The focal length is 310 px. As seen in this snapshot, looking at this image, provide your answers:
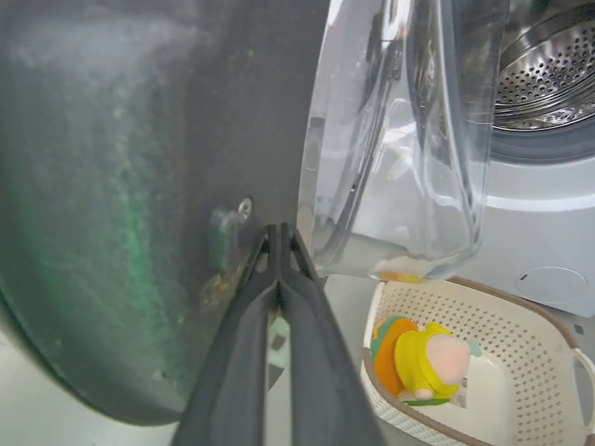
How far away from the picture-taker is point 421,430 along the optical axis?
1.269 ft

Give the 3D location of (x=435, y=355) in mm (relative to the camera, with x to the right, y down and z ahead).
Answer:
(196, 189, 437)

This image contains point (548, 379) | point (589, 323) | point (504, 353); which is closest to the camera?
point (548, 379)

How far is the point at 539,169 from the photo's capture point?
46.7 cm

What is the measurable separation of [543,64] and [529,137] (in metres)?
0.341

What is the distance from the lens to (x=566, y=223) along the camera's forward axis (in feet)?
1.597

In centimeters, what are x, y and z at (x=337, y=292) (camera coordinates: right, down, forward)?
(8.3, 14.8, 65.0)

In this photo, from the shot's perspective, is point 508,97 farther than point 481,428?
Yes

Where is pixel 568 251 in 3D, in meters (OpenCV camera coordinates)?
(0.466, 0.049, 0.519)

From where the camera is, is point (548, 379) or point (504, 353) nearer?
point (548, 379)

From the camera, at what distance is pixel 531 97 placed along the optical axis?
0.672 m

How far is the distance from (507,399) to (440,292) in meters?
0.208

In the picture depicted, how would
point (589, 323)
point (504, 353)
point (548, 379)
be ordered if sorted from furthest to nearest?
point (589, 323) > point (504, 353) > point (548, 379)

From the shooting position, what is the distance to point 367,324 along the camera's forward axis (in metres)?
0.428

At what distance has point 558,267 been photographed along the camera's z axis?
54.9 cm

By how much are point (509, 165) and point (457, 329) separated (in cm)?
30.9

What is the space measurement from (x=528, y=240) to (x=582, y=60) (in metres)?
0.405

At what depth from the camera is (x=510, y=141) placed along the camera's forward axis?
1.527ft

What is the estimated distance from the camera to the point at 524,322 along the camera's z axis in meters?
0.497

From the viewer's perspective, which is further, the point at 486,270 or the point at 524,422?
the point at 486,270

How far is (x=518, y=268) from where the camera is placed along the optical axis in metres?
0.585

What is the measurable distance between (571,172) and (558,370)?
0.296 m

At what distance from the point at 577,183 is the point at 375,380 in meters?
0.426
